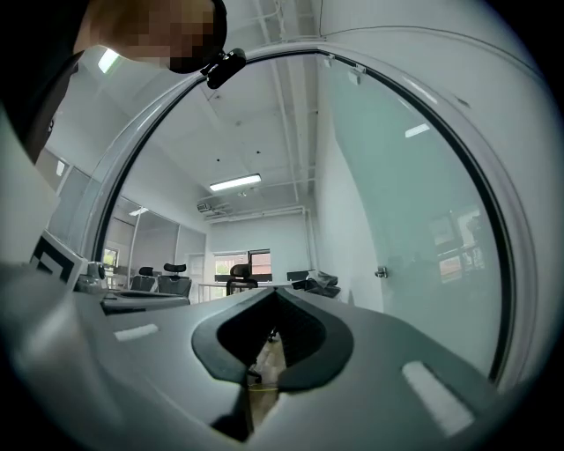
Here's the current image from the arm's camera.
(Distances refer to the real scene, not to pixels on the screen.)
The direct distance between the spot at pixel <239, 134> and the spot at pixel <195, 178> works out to 83.7 inches.
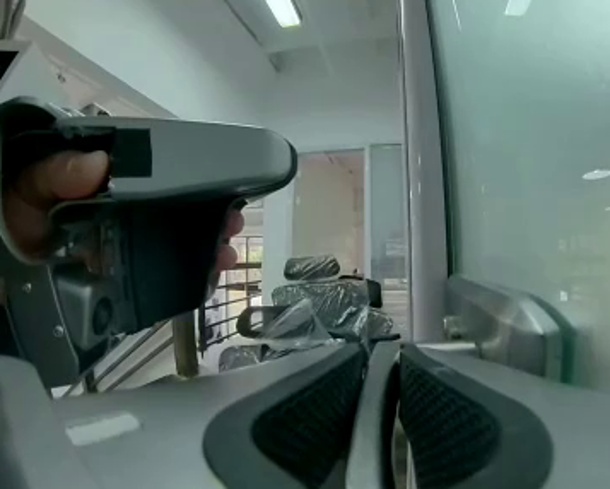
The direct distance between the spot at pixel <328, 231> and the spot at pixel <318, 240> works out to 7.7 inches.
